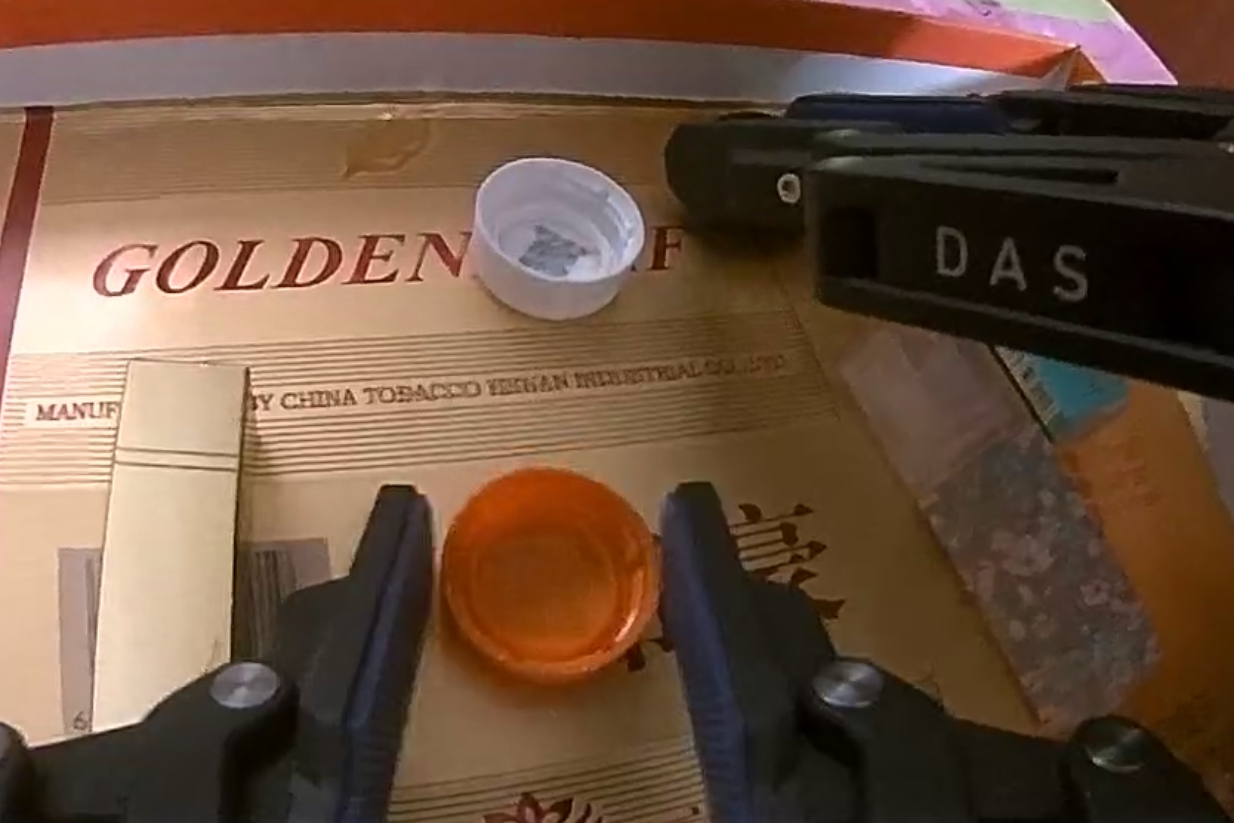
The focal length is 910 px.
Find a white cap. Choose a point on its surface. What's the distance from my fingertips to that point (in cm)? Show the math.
Where the fingertips would meet: at (553, 514), depth: about 13.1 cm
White cap: at (558, 234), depth: about 16.3 cm
Ahead = object depth - fingertip depth = 16.3 - 13.1 = 3.2 cm
Right of the fingertips: about 0.1 cm
Down from the fingertips: about -4.2 cm
Distance = sqrt(ahead^2 + right^2 + down^2) = sqrt(3.2^2 + 0.1^2 + (-4.2)^2) = 5.3 cm
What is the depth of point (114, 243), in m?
0.152
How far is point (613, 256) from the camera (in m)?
0.162
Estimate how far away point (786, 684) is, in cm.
8.0
